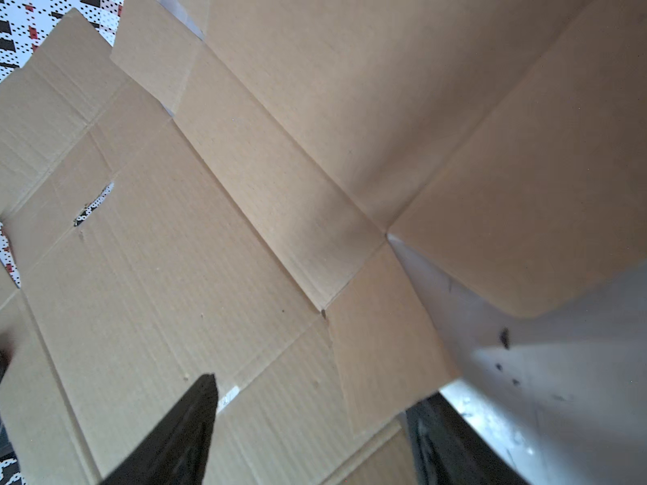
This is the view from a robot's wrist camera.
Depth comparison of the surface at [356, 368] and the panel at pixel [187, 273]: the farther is the panel at pixel [187, 273].
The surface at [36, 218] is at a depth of 19.5 cm.
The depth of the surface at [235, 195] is 15.4 cm.
